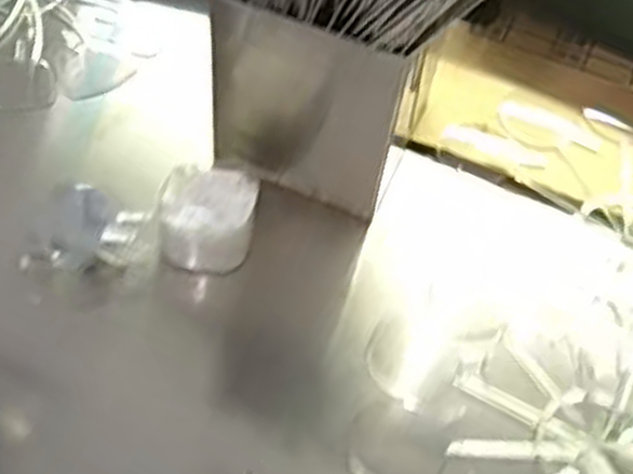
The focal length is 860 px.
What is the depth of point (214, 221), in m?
0.677
